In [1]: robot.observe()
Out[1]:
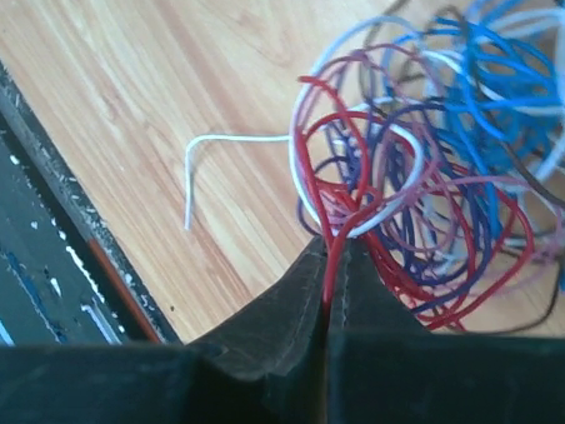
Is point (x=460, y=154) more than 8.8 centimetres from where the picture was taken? Yes
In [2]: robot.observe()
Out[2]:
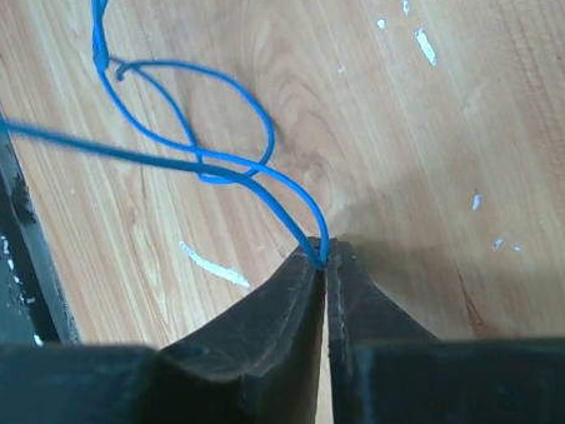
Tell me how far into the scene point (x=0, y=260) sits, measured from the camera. Roughly 30.0 centimetres from the viewpoint.
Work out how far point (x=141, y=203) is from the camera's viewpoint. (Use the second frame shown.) Approximately 21.0 centimetres.
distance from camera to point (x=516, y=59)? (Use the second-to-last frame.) Somewhere near 16.1 centimetres.
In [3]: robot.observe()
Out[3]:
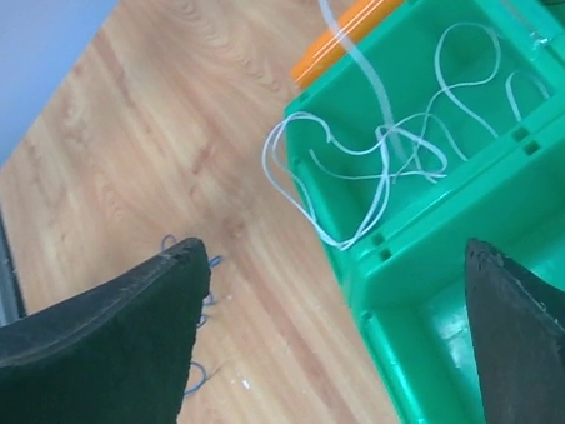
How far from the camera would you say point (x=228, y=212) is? Estimated at 47.5 centimetres.
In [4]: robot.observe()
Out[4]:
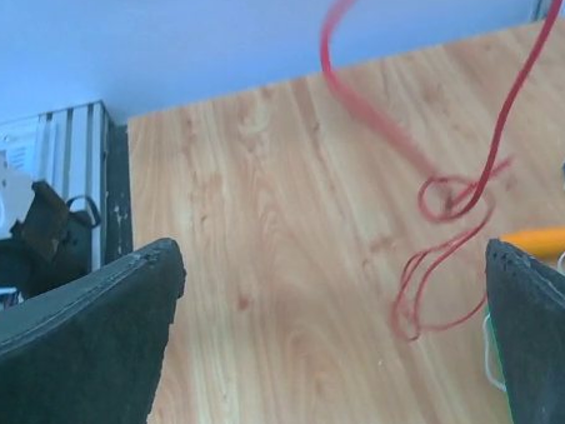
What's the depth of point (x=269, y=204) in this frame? I'd estimate 67.7 centimetres.
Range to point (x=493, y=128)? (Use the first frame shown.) About 16.3 centimetres from the camera.
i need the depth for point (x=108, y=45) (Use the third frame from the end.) About 20.1 centimetres from the camera.
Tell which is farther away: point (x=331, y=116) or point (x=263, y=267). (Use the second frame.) Point (x=263, y=267) lies farther out.
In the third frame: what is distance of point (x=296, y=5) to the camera It's about 48.7 centimetres away.
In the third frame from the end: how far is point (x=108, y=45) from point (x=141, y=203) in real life They're about 5.9 centimetres apart.
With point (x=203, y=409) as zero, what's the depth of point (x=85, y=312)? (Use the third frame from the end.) Looks like 21.1 centimetres.
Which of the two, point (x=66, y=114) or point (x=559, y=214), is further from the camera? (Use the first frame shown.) Point (x=66, y=114).
